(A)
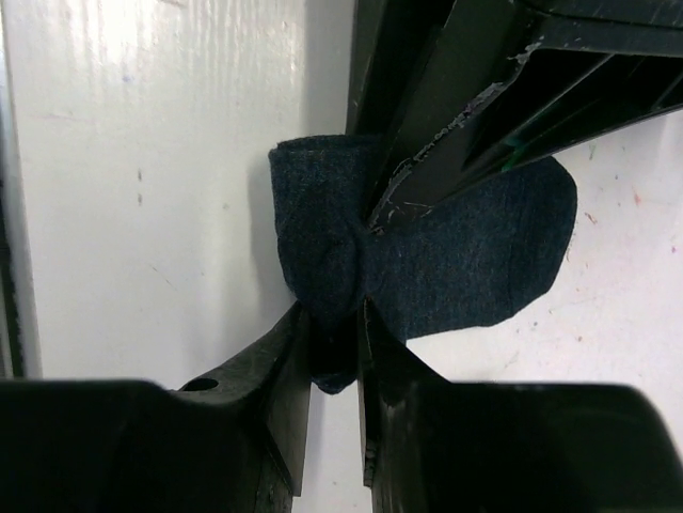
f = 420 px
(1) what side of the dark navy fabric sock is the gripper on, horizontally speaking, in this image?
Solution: Left
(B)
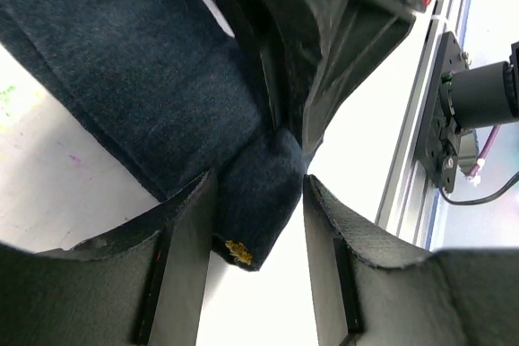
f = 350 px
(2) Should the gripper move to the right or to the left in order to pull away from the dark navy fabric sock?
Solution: Right
